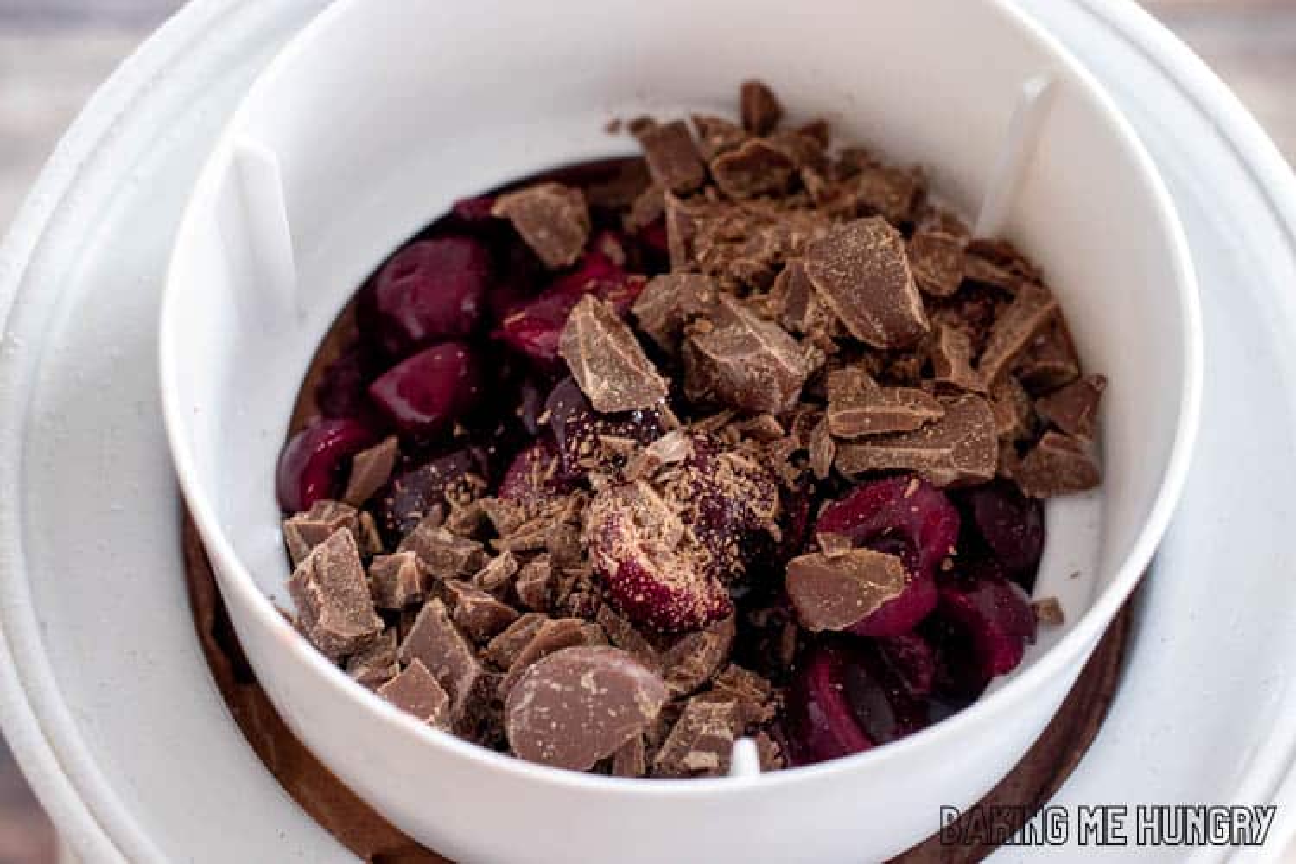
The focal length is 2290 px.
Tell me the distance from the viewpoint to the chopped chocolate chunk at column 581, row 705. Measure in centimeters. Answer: Approximately 29.6 cm
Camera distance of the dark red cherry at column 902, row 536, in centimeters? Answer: Approximately 32.2 cm
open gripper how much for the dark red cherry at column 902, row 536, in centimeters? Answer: Approximately 2.0 cm
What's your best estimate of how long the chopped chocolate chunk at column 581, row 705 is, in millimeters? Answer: Approximately 21 mm
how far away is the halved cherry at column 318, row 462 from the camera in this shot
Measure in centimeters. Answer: Approximately 33.8 cm
